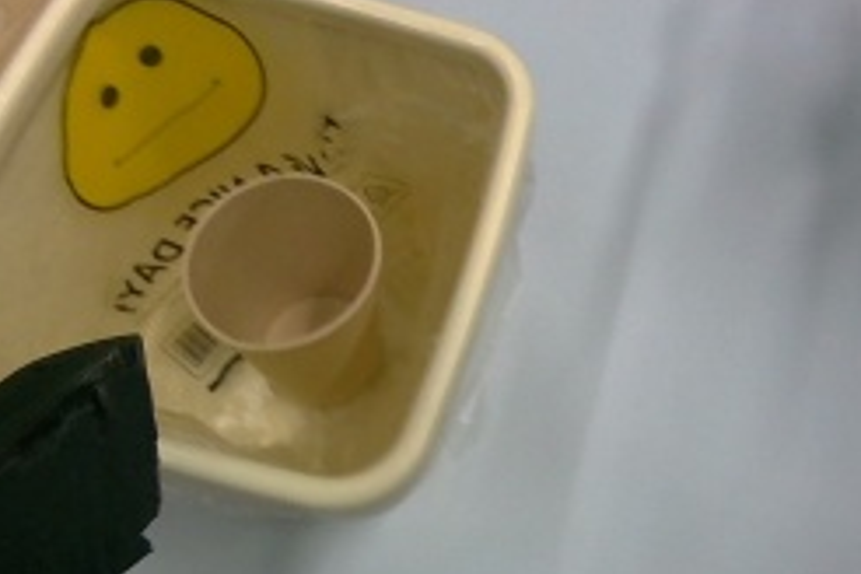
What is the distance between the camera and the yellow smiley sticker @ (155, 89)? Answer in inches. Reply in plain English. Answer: Seen from the camera, the yellow smiley sticker @ (155, 89) lies at a depth of 11.0 in.
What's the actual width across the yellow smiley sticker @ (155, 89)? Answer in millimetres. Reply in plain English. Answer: A gripper closing on the yellow smiley sticker @ (155, 89) needs an opening of about 71 mm.
